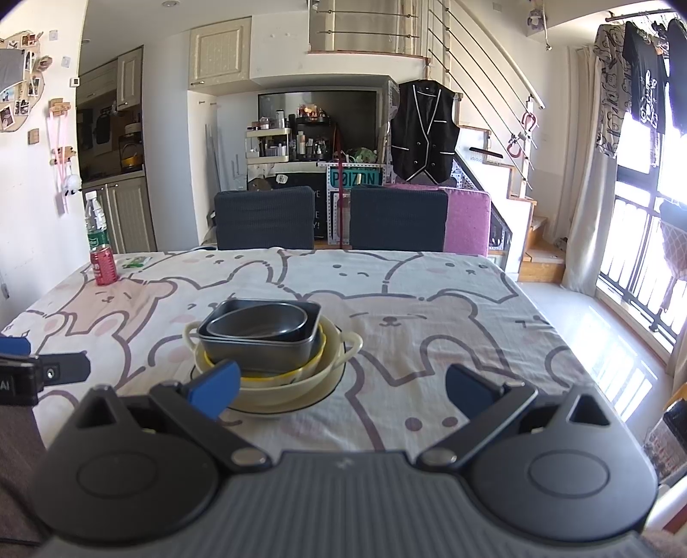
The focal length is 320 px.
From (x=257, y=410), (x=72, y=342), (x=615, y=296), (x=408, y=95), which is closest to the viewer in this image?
(x=257, y=410)

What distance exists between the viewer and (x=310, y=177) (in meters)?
2.185

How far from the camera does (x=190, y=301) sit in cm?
58.4

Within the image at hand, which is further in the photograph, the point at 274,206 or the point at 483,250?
the point at 483,250

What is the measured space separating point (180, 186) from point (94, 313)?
1946 millimetres

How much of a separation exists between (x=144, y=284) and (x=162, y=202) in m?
1.948

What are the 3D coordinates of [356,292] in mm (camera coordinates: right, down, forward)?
(24, 2, 630)

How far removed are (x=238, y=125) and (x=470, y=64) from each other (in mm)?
1932

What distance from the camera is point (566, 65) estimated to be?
188.0cm

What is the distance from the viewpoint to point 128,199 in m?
2.186

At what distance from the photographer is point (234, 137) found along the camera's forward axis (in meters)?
2.432

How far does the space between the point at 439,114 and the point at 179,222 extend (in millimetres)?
2092

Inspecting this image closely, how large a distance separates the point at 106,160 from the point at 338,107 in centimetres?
234.4

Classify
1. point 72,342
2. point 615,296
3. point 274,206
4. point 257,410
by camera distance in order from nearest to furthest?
point 257,410 < point 72,342 < point 274,206 < point 615,296

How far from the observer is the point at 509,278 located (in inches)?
27.00

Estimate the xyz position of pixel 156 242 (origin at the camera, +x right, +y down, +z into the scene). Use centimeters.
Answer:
(-157.6, -41.1, 234.5)

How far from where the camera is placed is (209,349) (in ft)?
1.081

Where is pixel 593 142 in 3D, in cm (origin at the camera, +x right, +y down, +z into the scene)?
(210.8, -125.8, 186.0)

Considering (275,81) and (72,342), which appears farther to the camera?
(275,81)

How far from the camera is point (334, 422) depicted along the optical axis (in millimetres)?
345

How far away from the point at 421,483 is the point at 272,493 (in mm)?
26

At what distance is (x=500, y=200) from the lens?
214.1 cm
